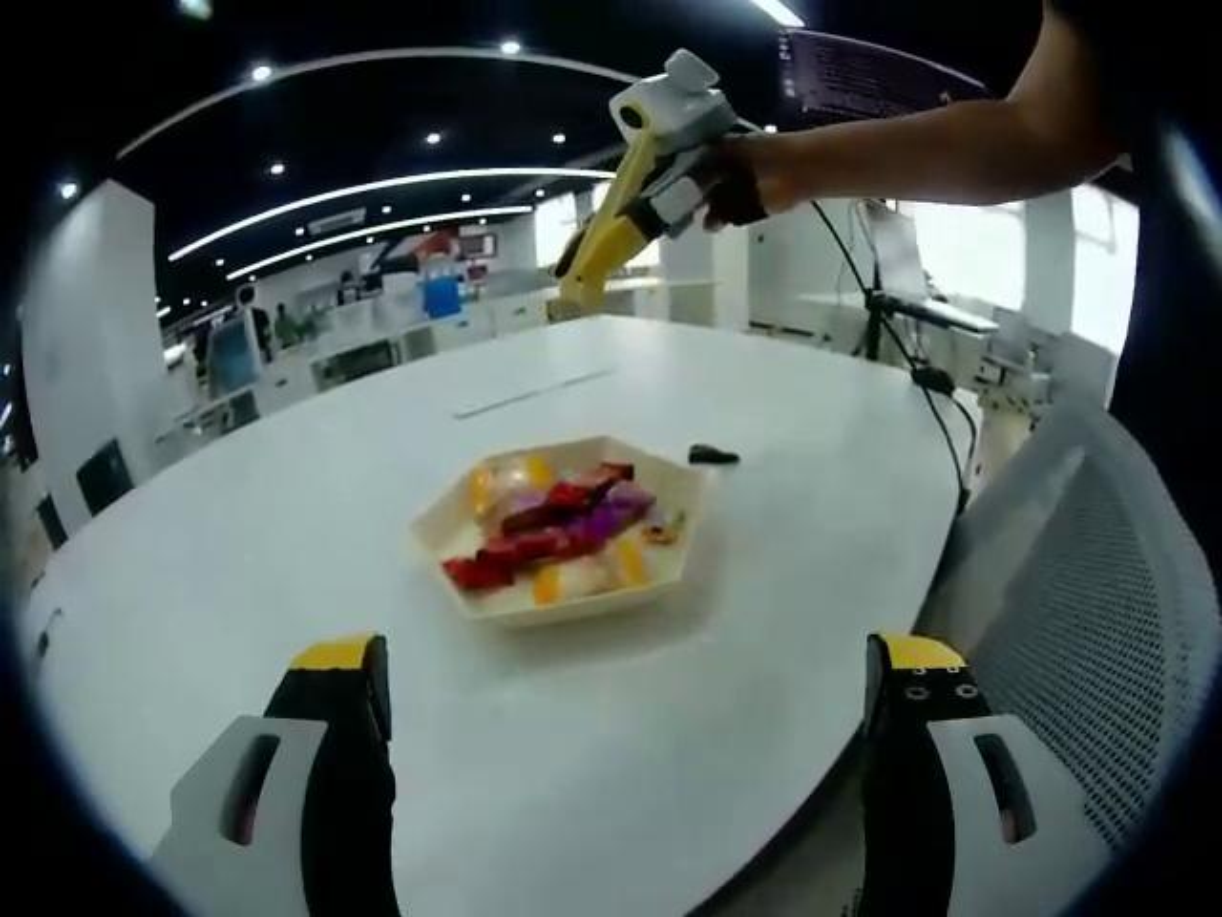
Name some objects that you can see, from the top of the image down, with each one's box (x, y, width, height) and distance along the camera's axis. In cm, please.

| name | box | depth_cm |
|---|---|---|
| blue box | [422, 277, 40, 42] | 220.7 |
| small black object | [911, 365, 46, 32] | 56.3 |
| beige hexagonal tray | [411, 437, 297, 190] | 29.3 |
| small black object | [687, 443, 54, 21] | 39.4 |
| orange and white package | [472, 453, 84, 67] | 32.8 |
| purple packaged snack | [573, 481, 82, 60] | 30.1 |
| red packaged snack | [544, 481, 50, 31] | 29.0 |
| red packaged snack | [498, 504, 69, 33] | 29.2 |
| red packaged snack | [475, 527, 128, 42] | 24.9 |
| orange and white package | [533, 537, 116, 69] | 23.3 |
| red packaged snack | [443, 558, 71, 32] | 24.2 |

